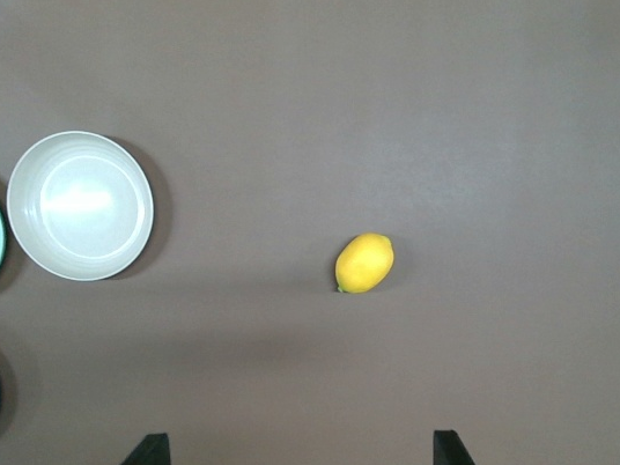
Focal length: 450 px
[INFO] Vertical end effector aim correction toward the lemon near (364,261) (wrist cam): up
[INFO] L/R of the lemon near (364,261) w.r.t. gripper: right
[INFO] forward gap from the jaw tips along the tool axis to the lemon near (364,261) (cm): 40
